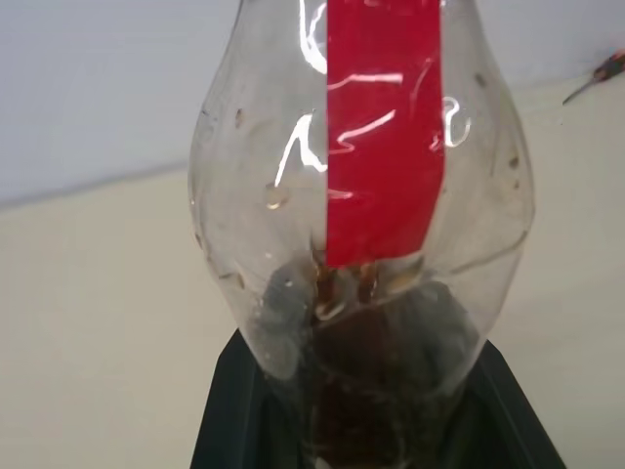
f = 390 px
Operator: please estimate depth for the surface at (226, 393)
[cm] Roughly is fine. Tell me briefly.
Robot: The camera is 7 centimetres from the surface at (226, 393).
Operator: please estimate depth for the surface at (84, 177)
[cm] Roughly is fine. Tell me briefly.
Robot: The camera is 42 centimetres from the surface at (84, 177).
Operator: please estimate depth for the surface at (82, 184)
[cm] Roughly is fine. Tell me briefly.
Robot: The camera is 43 centimetres from the surface at (82, 184).
